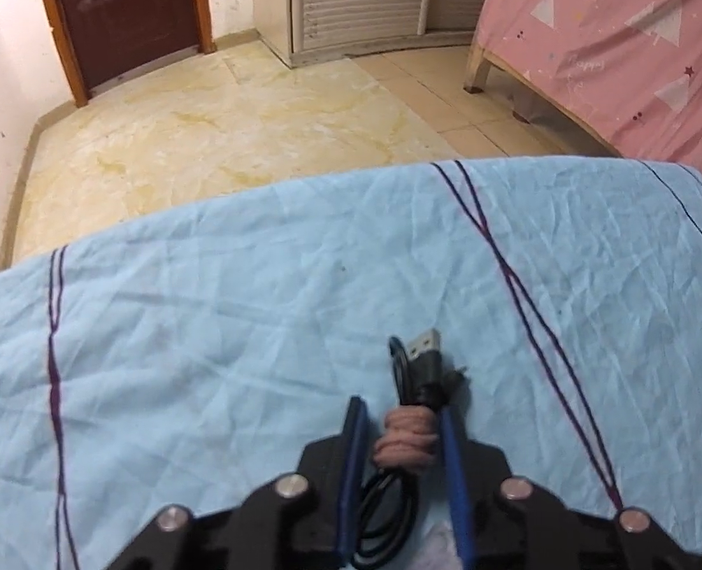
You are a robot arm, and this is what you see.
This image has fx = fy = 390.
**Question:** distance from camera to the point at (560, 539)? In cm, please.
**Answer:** 5.3 cm

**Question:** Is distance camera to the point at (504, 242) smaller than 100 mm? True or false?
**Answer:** false

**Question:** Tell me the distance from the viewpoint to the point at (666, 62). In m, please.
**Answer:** 0.804 m

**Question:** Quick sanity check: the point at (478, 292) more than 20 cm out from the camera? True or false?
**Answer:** false

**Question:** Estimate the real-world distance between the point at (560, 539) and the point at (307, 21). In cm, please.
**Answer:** 204.4 cm

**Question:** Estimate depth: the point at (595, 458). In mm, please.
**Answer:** 113 mm

